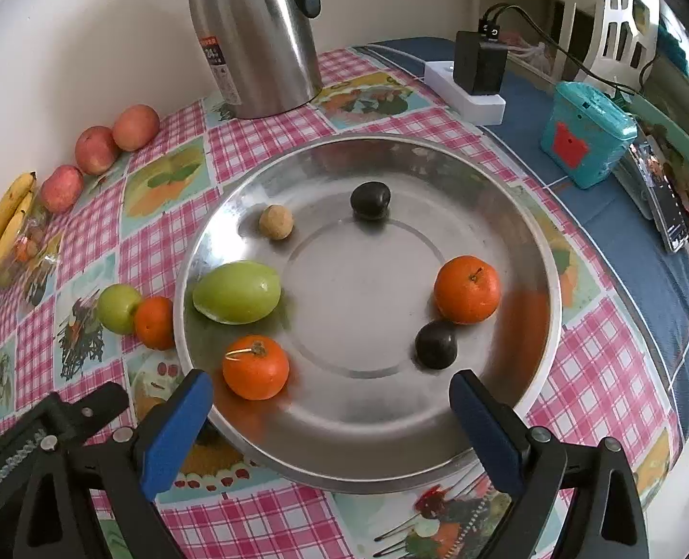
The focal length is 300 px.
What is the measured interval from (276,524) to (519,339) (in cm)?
17.9

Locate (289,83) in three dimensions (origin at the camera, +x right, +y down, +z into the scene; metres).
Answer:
(-0.058, -0.222, 0.276)

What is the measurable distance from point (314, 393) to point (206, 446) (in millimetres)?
81

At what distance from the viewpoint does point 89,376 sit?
177 mm

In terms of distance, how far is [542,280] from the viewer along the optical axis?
0.486ft

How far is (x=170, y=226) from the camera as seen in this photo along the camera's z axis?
0.782 feet

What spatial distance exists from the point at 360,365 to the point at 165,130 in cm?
41.8

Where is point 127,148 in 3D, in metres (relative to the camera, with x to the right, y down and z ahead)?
(-0.308, -0.194, 0.311)

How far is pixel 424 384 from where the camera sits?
0.518ft

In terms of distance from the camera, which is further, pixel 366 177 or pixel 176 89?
pixel 176 89

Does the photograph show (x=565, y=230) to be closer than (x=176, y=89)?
Yes

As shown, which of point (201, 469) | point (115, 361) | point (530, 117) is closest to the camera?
point (201, 469)

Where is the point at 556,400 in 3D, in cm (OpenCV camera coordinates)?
(13.4, 7.4, 13.8)

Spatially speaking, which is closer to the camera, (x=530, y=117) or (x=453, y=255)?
(x=453, y=255)

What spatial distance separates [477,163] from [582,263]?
117 mm

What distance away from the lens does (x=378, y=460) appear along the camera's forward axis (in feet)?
0.417

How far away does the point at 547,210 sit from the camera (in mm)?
204

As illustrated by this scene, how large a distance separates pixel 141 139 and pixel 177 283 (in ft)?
0.999

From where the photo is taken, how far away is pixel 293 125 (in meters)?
0.284

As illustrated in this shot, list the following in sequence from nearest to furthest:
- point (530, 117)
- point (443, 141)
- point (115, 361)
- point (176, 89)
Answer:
point (115, 361), point (443, 141), point (530, 117), point (176, 89)

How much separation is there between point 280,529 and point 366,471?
73 mm

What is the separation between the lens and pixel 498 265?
0.182 metres

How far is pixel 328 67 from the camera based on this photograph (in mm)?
356
